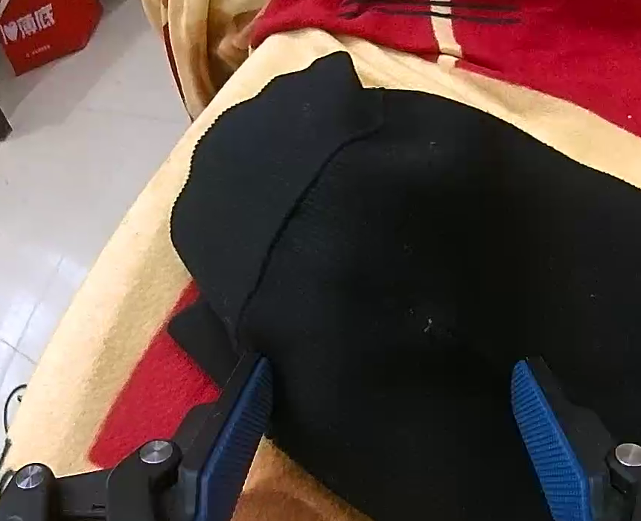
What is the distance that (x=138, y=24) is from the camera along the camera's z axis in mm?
1236

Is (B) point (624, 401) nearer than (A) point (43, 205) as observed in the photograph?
Yes

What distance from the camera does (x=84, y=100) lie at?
3.485 ft

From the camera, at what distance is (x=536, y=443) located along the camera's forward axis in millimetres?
89

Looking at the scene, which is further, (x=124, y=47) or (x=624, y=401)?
(x=124, y=47)

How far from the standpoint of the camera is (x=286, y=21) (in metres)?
0.23

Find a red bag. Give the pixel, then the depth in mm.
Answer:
(44,6), 1040 mm

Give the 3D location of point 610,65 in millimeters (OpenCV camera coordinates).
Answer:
(155, -108, 198)

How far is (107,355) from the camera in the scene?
14.9cm

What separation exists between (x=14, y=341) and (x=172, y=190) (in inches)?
30.80

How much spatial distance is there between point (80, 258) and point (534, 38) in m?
0.84

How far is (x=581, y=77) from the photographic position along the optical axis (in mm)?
196

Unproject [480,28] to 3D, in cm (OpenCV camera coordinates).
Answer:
(8.4, -12.8, 21.8)

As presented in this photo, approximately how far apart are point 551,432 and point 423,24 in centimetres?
21.8

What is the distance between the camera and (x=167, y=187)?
18.5 cm

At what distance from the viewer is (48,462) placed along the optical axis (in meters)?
0.13

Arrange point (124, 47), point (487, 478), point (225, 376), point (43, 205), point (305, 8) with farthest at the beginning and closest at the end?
point (124, 47) > point (43, 205) > point (305, 8) > point (225, 376) > point (487, 478)

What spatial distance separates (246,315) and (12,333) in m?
0.85
